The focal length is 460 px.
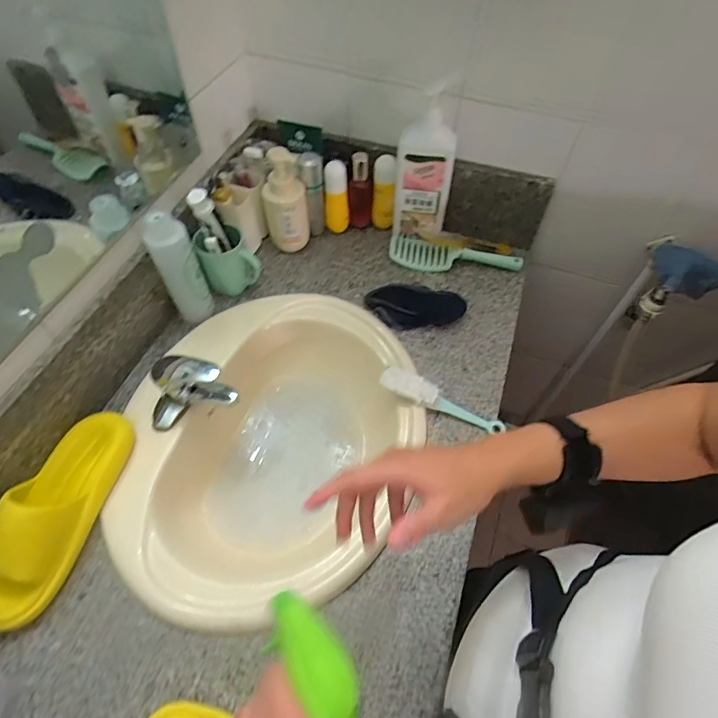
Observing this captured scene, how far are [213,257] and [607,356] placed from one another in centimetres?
89.5

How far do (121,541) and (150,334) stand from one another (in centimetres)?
33.6

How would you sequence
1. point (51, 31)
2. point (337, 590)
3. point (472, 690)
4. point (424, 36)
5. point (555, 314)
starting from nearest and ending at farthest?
1. point (472, 690)
2. point (337, 590)
3. point (424, 36)
4. point (51, 31)
5. point (555, 314)

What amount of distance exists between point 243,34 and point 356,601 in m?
0.899

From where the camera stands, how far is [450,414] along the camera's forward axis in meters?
0.711

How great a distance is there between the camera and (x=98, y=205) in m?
0.671

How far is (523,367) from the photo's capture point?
1.217 m

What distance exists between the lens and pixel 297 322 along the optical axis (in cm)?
82.5

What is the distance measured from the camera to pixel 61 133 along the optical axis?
42.70 inches

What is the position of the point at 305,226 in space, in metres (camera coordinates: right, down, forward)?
(-0.101, -0.252, 0.873)

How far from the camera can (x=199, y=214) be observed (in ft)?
2.360

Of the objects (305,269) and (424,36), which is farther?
(305,269)

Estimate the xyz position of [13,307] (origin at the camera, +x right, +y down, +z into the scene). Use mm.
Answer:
(-406, -60, 538)

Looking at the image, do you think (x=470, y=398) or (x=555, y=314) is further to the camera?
(x=555, y=314)

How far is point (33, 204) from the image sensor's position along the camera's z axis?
0.893 m

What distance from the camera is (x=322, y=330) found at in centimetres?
82.4

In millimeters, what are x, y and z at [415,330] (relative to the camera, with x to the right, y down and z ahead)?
(99, -50, 807)

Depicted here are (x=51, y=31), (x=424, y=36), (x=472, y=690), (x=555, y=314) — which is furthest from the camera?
(x=555, y=314)

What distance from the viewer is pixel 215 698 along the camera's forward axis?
51.6 cm

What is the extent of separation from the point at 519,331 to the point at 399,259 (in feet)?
1.383

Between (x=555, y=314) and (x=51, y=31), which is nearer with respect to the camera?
(x=51, y=31)

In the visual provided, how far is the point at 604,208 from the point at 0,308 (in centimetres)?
95.9

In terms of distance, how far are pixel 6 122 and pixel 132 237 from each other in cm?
74.1
